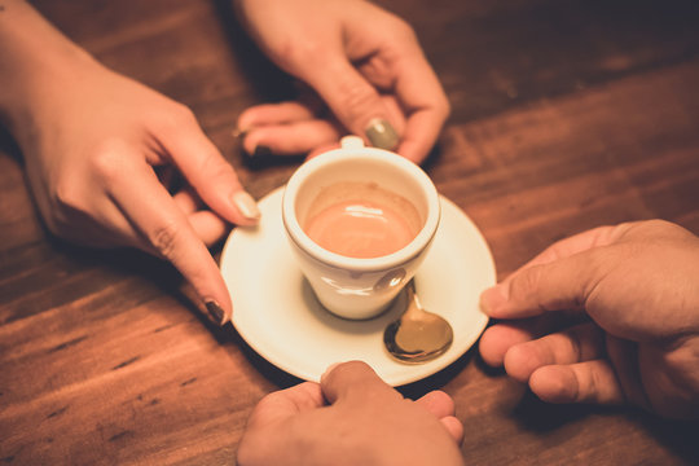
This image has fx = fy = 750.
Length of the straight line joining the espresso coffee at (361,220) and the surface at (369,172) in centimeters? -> 3.0 cm
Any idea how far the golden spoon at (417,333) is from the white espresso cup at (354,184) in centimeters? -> 6.9 cm
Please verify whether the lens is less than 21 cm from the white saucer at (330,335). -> no
